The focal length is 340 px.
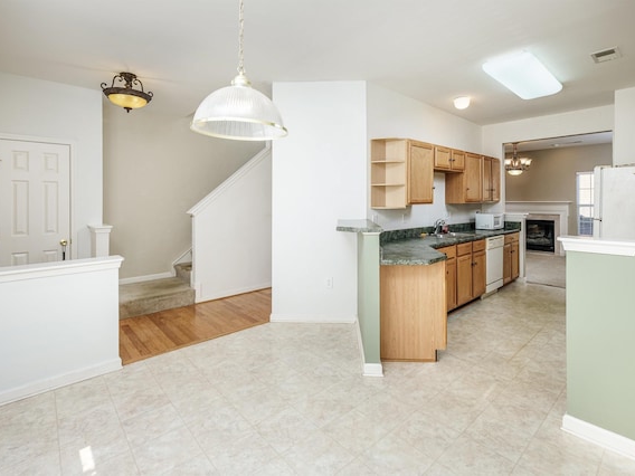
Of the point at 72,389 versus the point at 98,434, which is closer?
the point at 98,434

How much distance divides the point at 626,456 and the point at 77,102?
228 inches

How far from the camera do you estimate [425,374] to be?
2.67 m

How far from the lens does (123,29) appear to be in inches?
111

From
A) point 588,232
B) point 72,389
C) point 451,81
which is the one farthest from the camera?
point 588,232

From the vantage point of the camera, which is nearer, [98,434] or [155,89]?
[98,434]

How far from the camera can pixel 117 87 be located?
378cm

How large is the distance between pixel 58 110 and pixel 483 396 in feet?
16.9

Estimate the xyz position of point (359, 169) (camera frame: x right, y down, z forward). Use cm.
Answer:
(49, -79, 387)

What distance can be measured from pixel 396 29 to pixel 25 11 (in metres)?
2.80

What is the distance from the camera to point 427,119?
476 centimetres

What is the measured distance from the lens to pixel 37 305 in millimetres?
2568

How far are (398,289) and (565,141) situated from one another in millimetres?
7368

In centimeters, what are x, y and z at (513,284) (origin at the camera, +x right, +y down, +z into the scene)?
(331, 78, 556)

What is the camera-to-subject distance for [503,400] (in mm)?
2283

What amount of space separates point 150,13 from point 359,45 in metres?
1.67

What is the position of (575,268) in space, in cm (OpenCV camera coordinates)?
(150, 18, 190)

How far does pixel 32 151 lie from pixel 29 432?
314cm

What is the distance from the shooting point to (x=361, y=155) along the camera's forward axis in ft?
12.6

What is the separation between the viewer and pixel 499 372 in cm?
267

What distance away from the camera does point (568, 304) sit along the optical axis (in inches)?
75.6

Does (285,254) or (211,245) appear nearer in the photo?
(285,254)

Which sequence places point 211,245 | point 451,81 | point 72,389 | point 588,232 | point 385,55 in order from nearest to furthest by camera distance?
point 72,389
point 385,55
point 451,81
point 211,245
point 588,232
